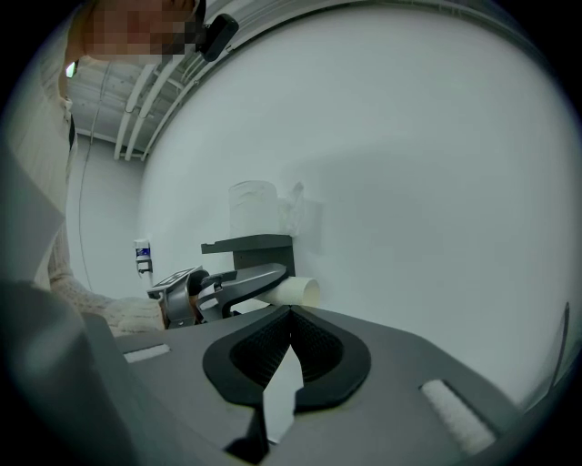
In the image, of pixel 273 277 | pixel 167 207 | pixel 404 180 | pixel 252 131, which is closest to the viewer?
pixel 273 277

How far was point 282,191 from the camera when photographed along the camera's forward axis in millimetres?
273

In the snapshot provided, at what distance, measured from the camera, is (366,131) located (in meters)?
0.200

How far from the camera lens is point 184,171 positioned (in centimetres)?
49.6

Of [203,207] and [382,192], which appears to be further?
[203,207]

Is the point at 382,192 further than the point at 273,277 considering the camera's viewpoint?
Yes

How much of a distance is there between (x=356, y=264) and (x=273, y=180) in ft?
0.758

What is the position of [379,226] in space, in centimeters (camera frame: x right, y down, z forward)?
(13.7, -1.3, 19.7)

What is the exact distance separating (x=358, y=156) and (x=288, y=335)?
0.273 metres

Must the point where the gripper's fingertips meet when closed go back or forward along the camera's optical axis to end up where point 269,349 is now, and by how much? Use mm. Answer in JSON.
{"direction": "back", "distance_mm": 32}

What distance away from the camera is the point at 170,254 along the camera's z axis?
521mm

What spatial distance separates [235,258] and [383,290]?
317 mm

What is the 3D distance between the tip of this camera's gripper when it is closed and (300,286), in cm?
3.5

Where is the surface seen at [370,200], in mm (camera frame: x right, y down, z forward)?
(126, -55, 203)

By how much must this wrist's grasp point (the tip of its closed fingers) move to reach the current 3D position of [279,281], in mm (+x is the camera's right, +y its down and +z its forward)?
(-8, 0, 41)

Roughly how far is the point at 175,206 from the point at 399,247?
78.0 centimetres

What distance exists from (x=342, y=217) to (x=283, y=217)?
0.111 metres

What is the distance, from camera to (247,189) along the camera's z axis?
206 mm

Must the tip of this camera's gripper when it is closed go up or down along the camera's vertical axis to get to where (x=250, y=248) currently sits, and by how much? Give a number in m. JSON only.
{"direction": "up", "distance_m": 0.032}

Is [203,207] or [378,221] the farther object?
[203,207]

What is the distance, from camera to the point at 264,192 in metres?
0.215

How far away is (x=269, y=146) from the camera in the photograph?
0.290 meters

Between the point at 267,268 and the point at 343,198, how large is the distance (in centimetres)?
16.6

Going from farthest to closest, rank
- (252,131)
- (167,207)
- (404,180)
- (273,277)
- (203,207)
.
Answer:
(167,207)
(203,207)
(252,131)
(404,180)
(273,277)

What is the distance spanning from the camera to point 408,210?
176 millimetres

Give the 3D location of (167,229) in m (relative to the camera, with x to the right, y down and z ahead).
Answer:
(-0.623, -0.022, 0.546)

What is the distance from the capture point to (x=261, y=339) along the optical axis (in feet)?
0.226
